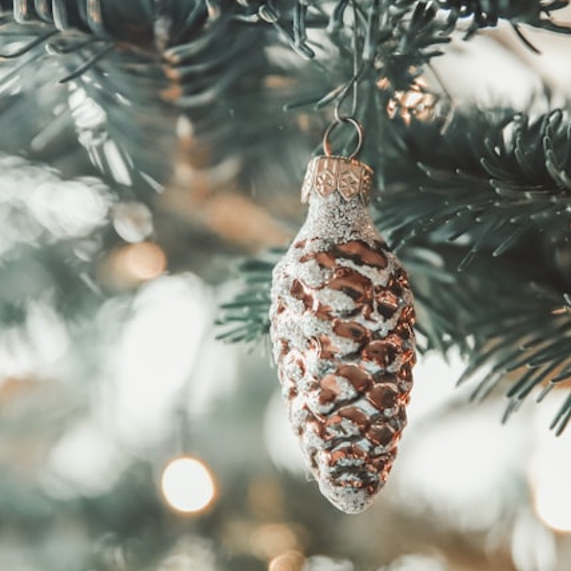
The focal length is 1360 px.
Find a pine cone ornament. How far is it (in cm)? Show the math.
Position in the image: (344, 336)
Edges: (331, 155), (352, 512)
Apparent size = sqrt((352 - 331)^2 + (512 - 155)^2) = 358 px
True size ≈ 7.4 cm
Depth = focal length * true size / apparent size = 1360 * 7.4 / 358 = 28.1 cm
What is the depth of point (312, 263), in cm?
28.3
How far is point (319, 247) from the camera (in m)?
0.284
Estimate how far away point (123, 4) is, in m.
0.294
